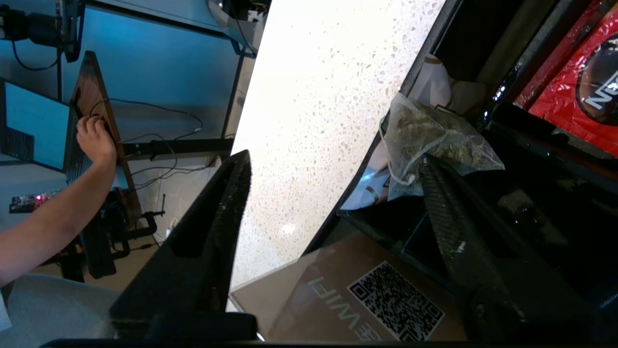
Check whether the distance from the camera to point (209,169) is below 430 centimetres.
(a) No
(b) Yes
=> (b)
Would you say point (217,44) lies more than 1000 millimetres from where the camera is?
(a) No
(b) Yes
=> (b)
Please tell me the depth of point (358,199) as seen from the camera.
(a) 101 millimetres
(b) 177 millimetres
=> (b)
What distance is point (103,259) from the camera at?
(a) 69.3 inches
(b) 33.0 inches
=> (b)
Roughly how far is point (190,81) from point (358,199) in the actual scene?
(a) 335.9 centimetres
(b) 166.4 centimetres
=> (b)
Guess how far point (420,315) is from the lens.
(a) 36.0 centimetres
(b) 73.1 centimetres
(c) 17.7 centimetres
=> (c)
